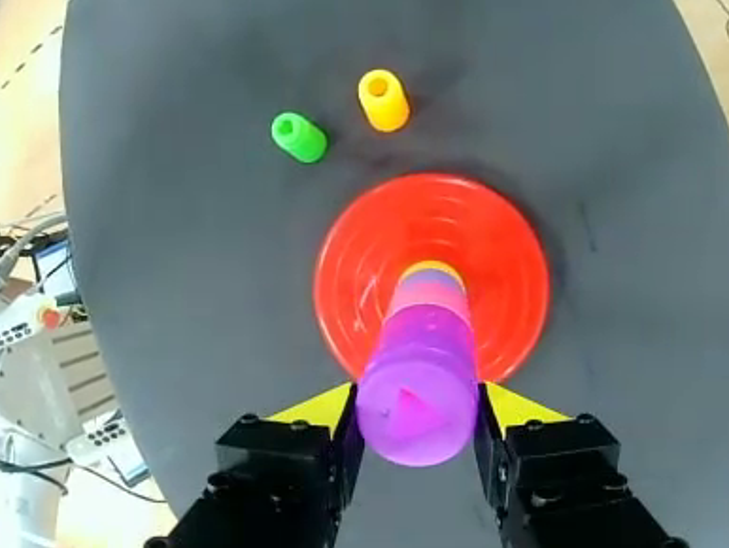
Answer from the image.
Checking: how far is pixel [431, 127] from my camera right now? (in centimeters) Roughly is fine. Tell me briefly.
Along the camera's viewing axis, pixel [431, 127] is 28 cm out.
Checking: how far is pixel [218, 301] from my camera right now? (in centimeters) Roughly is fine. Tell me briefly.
Along the camera's viewing axis, pixel [218, 301] is 33 cm out.
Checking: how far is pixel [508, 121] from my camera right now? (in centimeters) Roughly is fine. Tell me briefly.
Along the camera's viewing axis, pixel [508, 121] is 27 cm out.
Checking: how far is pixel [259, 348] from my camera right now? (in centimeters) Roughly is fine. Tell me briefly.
Along the camera's viewing axis, pixel [259, 348] is 32 cm out.
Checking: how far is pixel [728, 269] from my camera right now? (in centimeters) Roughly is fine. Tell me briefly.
Along the camera's viewing axis, pixel [728, 269] is 24 cm out.
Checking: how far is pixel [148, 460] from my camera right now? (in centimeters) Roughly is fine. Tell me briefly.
Along the camera's viewing axis, pixel [148, 460] is 37 cm out.
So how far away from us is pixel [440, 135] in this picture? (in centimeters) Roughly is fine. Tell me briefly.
Seen from the camera, pixel [440, 135] lies at a depth of 28 cm.
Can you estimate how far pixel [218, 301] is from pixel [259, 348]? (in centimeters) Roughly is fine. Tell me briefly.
Pixel [218, 301] lies at a distance from pixel [259, 348] of about 5 cm.
